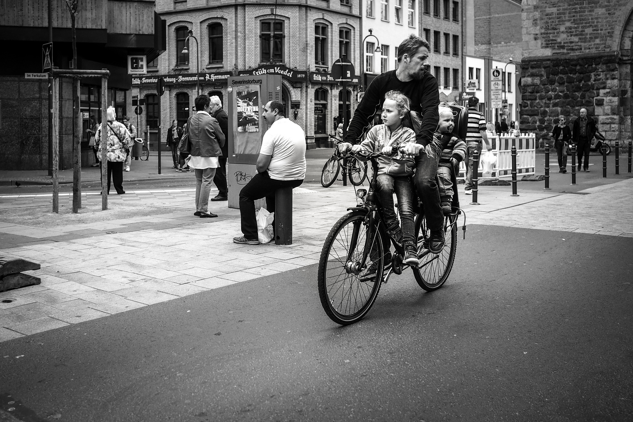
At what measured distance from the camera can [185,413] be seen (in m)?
3.28

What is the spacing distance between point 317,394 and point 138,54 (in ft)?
79.2

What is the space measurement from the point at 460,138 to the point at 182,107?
40.4m

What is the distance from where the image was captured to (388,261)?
5016 mm

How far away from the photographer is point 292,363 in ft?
13.1

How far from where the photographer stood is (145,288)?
593 cm

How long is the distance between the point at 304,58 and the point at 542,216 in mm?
35253

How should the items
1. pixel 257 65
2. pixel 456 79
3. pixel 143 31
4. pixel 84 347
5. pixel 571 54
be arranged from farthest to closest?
pixel 456 79, pixel 257 65, pixel 571 54, pixel 143 31, pixel 84 347

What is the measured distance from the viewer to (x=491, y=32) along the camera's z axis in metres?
69.2

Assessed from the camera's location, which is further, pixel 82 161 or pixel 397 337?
pixel 82 161

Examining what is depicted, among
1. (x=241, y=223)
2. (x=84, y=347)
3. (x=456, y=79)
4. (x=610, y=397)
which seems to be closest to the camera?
(x=610, y=397)

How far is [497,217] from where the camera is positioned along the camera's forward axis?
10.5 m

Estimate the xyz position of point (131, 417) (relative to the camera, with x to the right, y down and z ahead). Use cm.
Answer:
(-89, 99, 324)

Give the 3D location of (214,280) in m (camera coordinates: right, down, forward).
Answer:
(-0.95, 0.64, 6.25)

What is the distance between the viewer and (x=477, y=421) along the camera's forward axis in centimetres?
321

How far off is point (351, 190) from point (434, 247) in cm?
989

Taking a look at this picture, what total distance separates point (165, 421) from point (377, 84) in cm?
324

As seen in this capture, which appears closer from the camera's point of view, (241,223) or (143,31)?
(241,223)

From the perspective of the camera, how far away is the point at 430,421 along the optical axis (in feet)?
10.5

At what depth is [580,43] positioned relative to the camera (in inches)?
1172

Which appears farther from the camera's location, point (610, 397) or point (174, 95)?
point (174, 95)

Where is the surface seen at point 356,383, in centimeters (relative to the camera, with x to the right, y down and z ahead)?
(22, 94, 367)

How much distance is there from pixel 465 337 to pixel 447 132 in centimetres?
251
